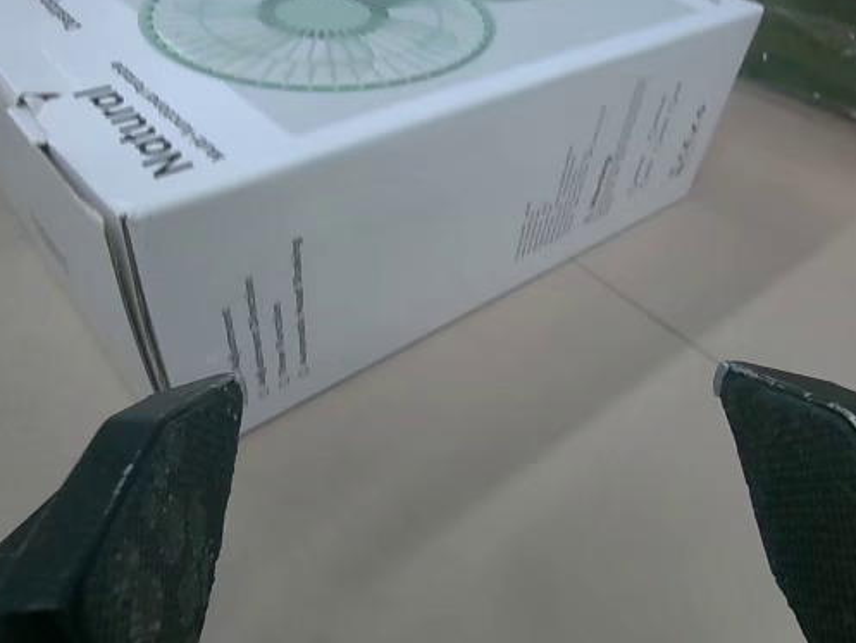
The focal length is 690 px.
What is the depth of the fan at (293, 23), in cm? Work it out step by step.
True size ~ 10.2 cm
Edge pixels: (142, 23), (493, 23)
Size in the image = 493 - 142 = 351 px
Depth = focal length * true size / size in the image = 690 * 10.2 / 351 = 20.1 cm
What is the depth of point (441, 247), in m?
0.196
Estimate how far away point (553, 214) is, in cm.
22.8
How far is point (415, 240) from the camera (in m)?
0.185
